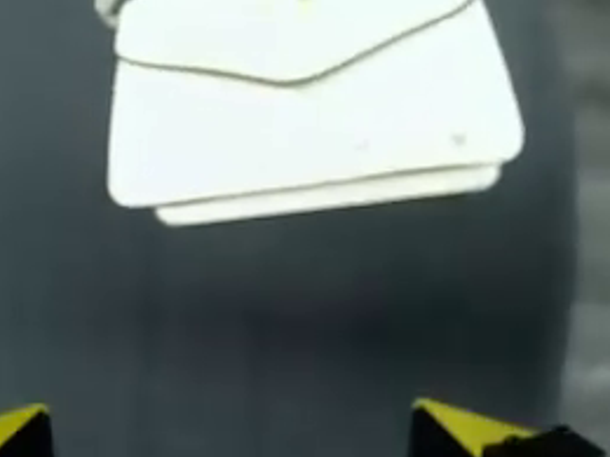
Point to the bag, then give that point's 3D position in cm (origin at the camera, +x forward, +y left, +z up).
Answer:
[310, 92], at (22.2, -0.4, 6.2)

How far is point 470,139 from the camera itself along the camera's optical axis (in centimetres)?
20.8

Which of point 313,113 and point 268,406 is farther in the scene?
point 268,406

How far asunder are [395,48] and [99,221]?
20.8 cm

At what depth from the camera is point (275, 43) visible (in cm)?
22.5

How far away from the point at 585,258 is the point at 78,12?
0.378 m

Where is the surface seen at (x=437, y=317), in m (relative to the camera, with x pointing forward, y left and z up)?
(0.265, -0.074, -0.048)

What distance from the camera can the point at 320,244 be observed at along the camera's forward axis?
0.278m

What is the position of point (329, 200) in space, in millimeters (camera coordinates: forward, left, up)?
(268, -13, 15)

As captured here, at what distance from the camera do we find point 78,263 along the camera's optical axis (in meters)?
0.300

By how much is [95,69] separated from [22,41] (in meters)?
0.084

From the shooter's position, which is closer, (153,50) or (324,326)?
(153,50)

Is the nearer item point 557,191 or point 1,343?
point 557,191

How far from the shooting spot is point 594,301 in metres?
0.251

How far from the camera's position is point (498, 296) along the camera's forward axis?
0.855 ft

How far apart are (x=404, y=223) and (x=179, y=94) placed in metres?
0.138

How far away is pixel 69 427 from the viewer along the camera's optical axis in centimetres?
29.0

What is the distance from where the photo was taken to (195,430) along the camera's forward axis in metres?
0.278
